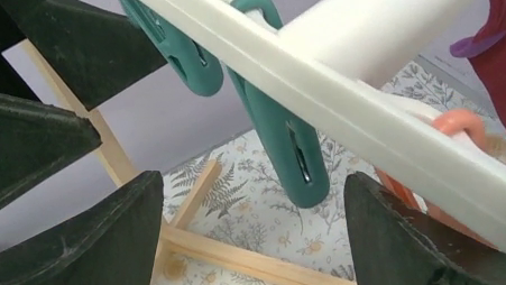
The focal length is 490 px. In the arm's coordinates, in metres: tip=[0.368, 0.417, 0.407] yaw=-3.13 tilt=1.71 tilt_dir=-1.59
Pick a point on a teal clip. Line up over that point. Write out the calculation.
Teal clip: at (288, 136)
Spot straight below the gripper: (253, 181)
Error right in the image ≈ 0.014 m
Error up in the image ≈ 0.001 m
Image right, in the arm's axes = (cos(yaw), sin(yaw)) = (cos(-3.13), sin(-3.13)) = (-1.000, -0.012)
Image up, in the arm's axes = (-sin(yaw), cos(yaw)) = (0.012, -1.000)
Move = error right × image right + error up × image up = 0.014 × (-1.000, -0.012) + 0.001 × (0.012, -1.000) = (-0.014, -0.001) m
New position = tip + move = (0.368, 0.417) + (-0.014, -0.001) = (0.354, 0.416) m
Distance to move = √((-0.014)² + (-0.001)²) = 0.014 m
Lined up before the move (within 0.02 m)? 0.014 < 0.02, so yes
